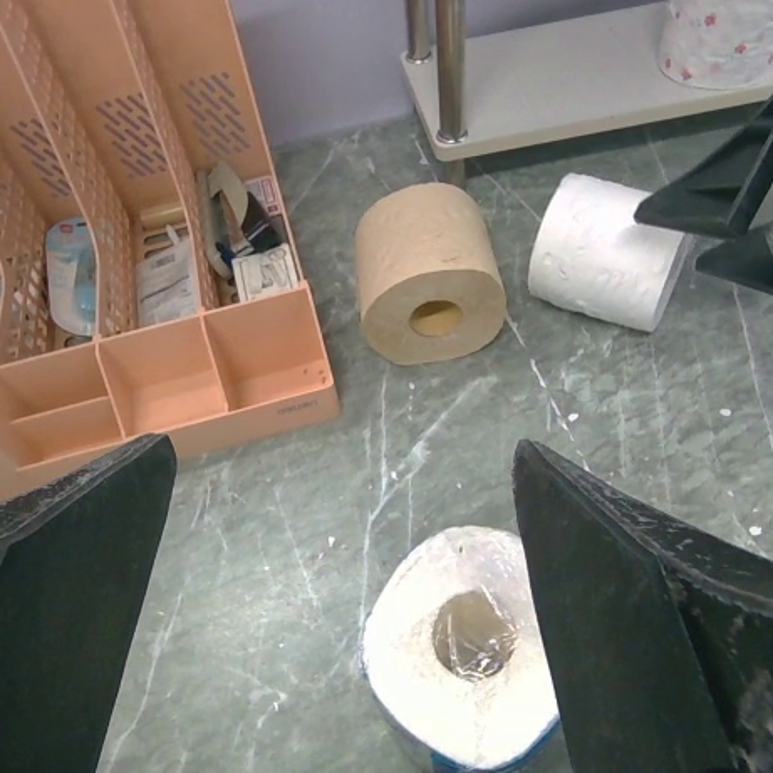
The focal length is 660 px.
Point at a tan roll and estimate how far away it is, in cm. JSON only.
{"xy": [430, 287], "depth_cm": 48.3}
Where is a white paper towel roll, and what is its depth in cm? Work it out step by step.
Location: (601, 265)
Endpoints: (540, 231), (678, 272)
Apparent span = sqrt((678 - 540)**2 + (272 - 231)**2) = 144 px
Physical span ~ 10.6 cm
Distance from the camera = focal length * physical span / apparent span = 660 * 10.6 / 144 = 48.6 cm
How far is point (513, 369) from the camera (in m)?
0.537
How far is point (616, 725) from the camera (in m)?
0.084
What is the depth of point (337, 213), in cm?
68.3
